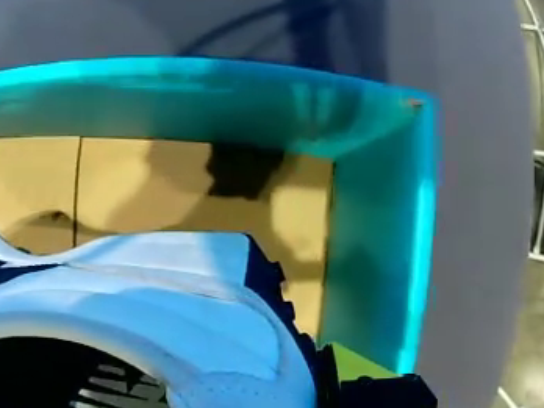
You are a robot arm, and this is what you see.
The camera is separated from the spot at (324,118) by 0.16m.
Of the two, the spot at (128,66) and the spot at (258,50), the farther is the spot at (258,50).
The z-distance from the camera to the spot at (411,289) is 0.12m.
Measured from the camera, the spot at (493,282) is 0.28m away.
In the real scene, the spot at (128,66) and the spot at (324,118) are separated by 0.10m, point to point.
